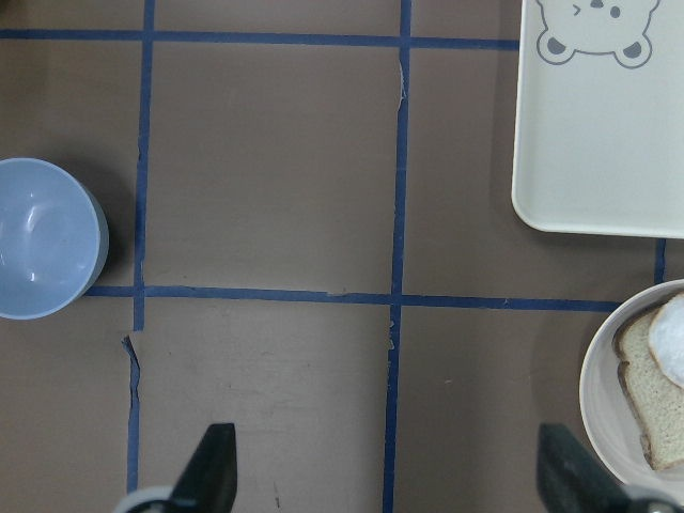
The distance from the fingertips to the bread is 39.0cm.
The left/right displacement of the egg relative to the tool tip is 27.0cm right.
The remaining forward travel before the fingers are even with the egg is 27.0cm.
